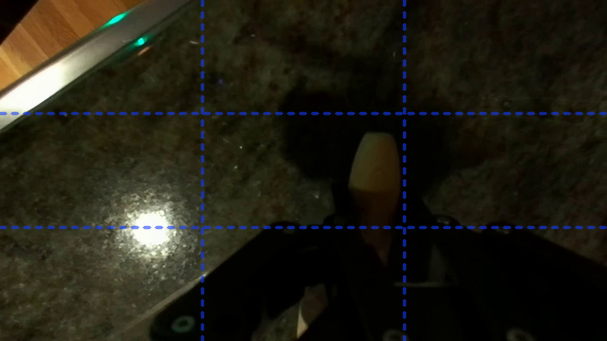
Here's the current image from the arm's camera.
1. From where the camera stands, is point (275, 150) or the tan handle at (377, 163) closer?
The tan handle at (377, 163) is the nearer one.
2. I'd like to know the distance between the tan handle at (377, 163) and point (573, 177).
Best guess: 138 mm.
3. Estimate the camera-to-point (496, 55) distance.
The camera is 181 mm from point (496, 55).
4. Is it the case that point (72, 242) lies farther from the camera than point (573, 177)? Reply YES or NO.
NO
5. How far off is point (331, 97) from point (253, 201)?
That's roughly 67 mm.
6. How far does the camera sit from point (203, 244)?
Maybe 185 mm.
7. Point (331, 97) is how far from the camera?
Its depth is about 175 mm.
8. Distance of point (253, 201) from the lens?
Somewhere near 183 mm.
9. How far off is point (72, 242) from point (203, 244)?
I'd say 64 mm.
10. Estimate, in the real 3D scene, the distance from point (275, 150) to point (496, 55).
Straight line: 125 mm.
